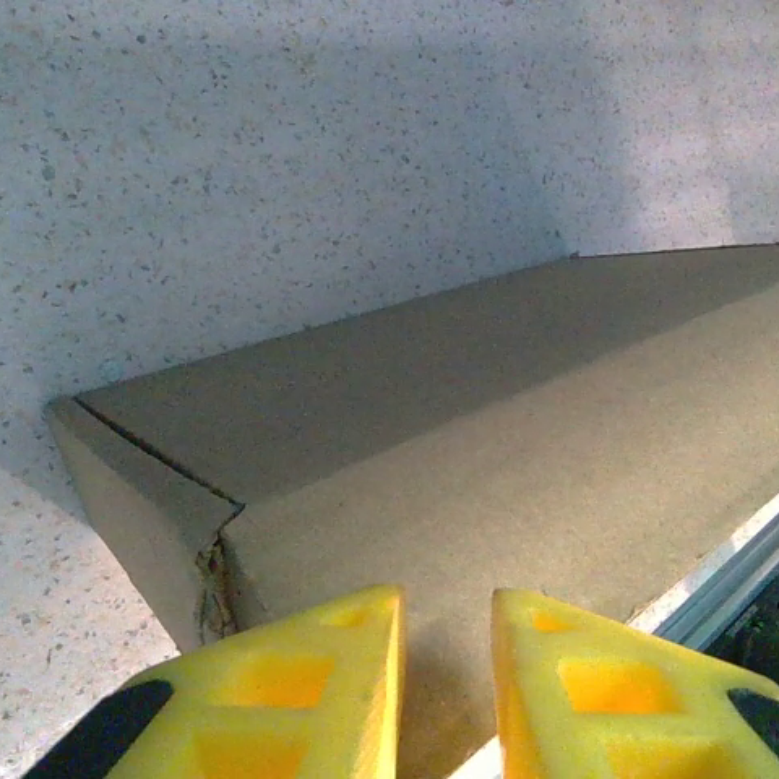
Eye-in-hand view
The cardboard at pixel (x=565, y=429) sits 5.8 centimeters from the gripper's fingertips.
